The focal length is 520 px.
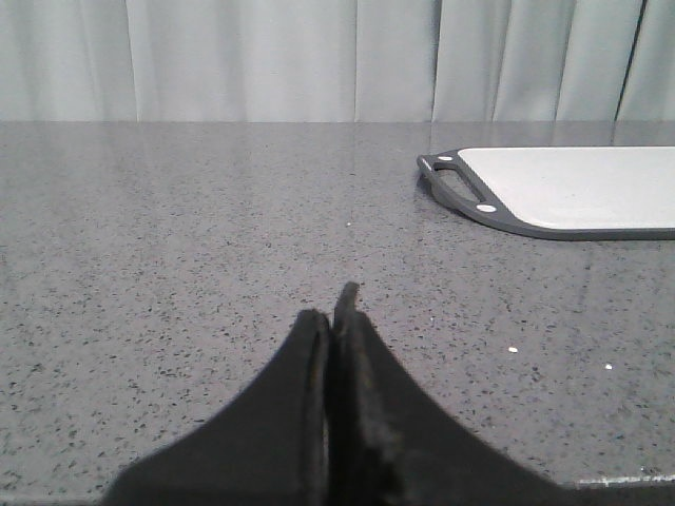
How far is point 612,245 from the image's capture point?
1.233ft

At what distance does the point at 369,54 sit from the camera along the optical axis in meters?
0.73

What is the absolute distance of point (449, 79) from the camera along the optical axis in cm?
75.0

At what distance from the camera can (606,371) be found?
24.5cm

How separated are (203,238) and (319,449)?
1.046 ft

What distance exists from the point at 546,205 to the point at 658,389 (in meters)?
0.22

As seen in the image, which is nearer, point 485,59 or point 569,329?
point 569,329

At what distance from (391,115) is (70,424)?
64.0cm

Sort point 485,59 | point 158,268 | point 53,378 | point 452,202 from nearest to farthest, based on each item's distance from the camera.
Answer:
point 53,378
point 158,268
point 452,202
point 485,59

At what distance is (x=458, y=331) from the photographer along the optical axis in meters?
0.27

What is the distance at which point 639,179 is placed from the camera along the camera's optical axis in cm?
49.6

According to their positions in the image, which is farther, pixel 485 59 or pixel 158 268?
pixel 485 59

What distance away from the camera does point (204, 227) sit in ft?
1.32

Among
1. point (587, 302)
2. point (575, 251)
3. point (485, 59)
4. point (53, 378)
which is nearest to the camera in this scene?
point (53, 378)

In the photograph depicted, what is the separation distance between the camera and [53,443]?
0.20 m

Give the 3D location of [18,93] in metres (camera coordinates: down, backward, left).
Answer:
(-0.190, -0.728, 0.447)

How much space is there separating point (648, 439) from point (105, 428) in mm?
217

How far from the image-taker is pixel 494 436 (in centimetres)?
20.7

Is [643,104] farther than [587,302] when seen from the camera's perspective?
Yes

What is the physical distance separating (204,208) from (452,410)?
11.31 inches

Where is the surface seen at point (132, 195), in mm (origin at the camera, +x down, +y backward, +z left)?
(-31, -467, 185)

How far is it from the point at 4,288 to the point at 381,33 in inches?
22.54

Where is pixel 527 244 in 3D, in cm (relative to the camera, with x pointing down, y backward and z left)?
(1.0, -37.7, -13.8)
